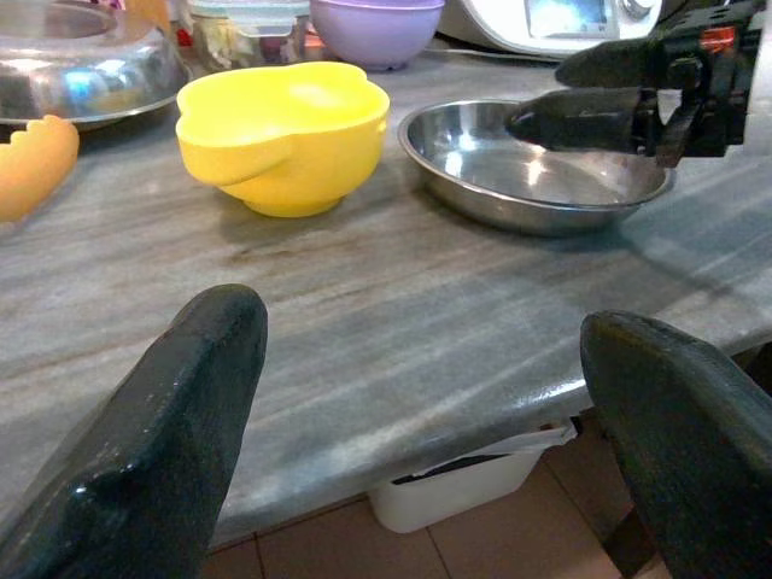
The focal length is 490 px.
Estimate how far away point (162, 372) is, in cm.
6.7
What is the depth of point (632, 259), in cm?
24.5
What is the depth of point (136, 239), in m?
0.228
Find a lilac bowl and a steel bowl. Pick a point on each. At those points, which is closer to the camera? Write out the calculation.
Lilac bowl: at (376, 35), depth ≈ 46.3 cm
Steel bowl: at (508, 183), depth ≈ 29.4 cm
Comparison: 29.4 < 46.3
Closer: steel bowl
